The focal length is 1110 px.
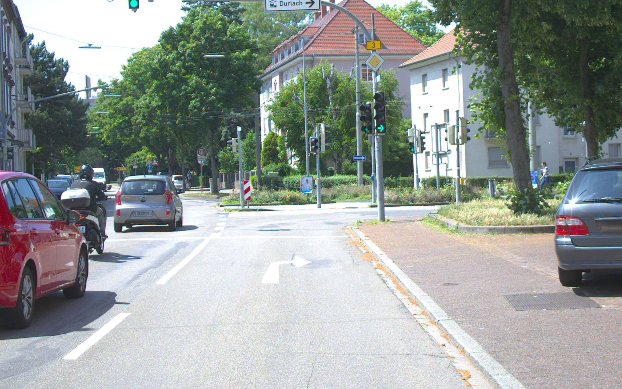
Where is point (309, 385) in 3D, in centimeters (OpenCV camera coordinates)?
(1, 141, 812)

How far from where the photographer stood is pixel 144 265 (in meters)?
18.8

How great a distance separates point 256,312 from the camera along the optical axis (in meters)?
12.2

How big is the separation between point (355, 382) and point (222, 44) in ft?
227

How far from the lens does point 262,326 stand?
1115 cm

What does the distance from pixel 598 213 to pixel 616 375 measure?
14.3 ft

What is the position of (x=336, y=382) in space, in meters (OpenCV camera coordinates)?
(0.20, 1.40, 8.16)

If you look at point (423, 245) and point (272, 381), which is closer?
point (272, 381)

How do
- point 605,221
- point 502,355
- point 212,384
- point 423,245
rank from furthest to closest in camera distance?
point 423,245 > point 605,221 > point 502,355 > point 212,384

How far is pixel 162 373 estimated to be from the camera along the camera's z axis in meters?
8.63

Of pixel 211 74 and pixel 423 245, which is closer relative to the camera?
pixel 423 245

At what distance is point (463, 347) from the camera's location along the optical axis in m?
9.76

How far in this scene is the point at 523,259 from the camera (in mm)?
16759

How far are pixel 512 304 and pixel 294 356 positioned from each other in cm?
369

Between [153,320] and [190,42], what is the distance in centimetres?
6812

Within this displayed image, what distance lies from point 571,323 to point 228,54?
2687 inches

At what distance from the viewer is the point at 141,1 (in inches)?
1134

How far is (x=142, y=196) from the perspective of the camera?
92.9 feet

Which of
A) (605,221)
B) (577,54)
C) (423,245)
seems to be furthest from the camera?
(577,54)

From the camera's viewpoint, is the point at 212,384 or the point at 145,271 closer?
the point at 212,384

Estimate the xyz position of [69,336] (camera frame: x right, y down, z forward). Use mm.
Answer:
(-2309, 1393, 10688)

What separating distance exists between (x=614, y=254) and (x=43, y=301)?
237 inches

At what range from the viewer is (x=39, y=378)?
844 centimetres
